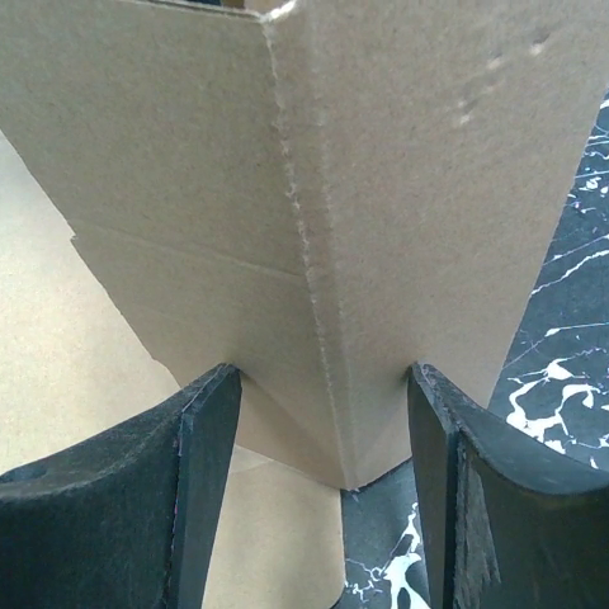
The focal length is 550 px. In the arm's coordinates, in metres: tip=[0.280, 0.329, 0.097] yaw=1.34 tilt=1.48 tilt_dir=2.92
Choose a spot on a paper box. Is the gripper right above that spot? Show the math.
Paper box: pixel (301, 159)
Going straight down, the gripper lands at: (343, 473)
Error right in the image: about 0.007 m, after correcting for the viewing angle (in raw pixels, the point is left of the landing spot)
Error up in the image: about -0.011 m, after correcting for the viewing angle (in raw pixels, the point is above the landing spot)
Image right, in the arm's axes = (cos(yaw), sin(yaw)) = (cos(1.34), sin(1.34)) = (0.229, 0.973)
Image up, in the arm's axes = (-sin(yaw), cos(yaw)) = (-0.973, 0.229)
Move = error right * image right + error up * image up = 0.007 * (0.229, 0.973) + (-0.011) * (-0.973, 0.229) = (0.012, 0.004) m
New position = tip + move = (0.280, 0.329) + (0.012, 0.004) = (0.292, 0.333) m
Length of the move = sqrt(0.012^2 + 0.004^2) = 0.013 m
Lined up (within 0.02 m)? 0.013 < 0.02, so yes
